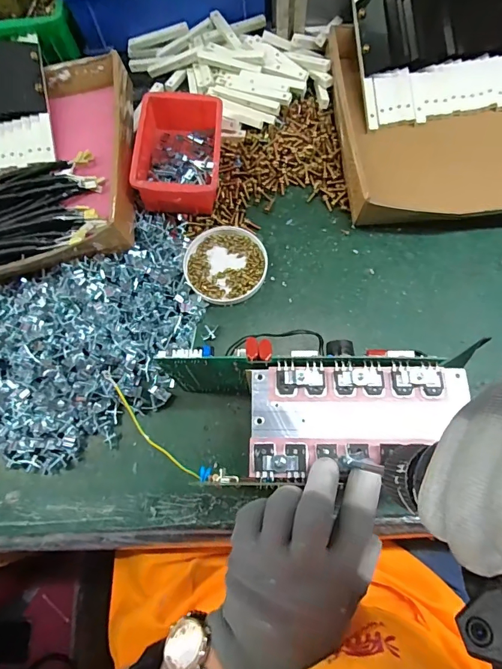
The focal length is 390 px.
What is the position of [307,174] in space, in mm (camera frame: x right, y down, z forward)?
(74, -209, 510)

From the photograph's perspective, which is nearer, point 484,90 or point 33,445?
point 33,445

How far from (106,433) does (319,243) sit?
0.334 metres

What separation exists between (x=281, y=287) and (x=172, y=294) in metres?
0.130

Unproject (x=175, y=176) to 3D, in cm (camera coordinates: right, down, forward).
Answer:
(-9.7, -20.1, 49.8)

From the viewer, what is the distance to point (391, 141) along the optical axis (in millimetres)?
515

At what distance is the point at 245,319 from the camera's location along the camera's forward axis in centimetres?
45.8

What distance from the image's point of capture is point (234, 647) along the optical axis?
0.253m

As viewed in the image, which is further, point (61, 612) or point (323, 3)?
point (61, 612)

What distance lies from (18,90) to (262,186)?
1.138 ft

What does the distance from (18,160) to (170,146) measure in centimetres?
20.8

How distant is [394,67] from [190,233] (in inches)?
14.15

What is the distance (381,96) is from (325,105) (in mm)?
76

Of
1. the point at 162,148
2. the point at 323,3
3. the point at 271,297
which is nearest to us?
the point at 271,297

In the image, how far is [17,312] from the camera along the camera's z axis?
43.6cm

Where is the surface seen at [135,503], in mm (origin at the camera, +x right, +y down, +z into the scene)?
(-119, 174, 402)

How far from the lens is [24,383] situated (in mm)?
423

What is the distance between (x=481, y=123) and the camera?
528 millimetres

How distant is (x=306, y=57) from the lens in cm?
55.3

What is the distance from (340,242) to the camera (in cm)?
48.5

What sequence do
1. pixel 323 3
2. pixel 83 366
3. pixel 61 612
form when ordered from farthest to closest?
pixel 61 612
pixel 323 3
pixel 83 366

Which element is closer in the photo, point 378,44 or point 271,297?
point 271,297

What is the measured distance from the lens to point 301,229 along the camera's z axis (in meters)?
0.495
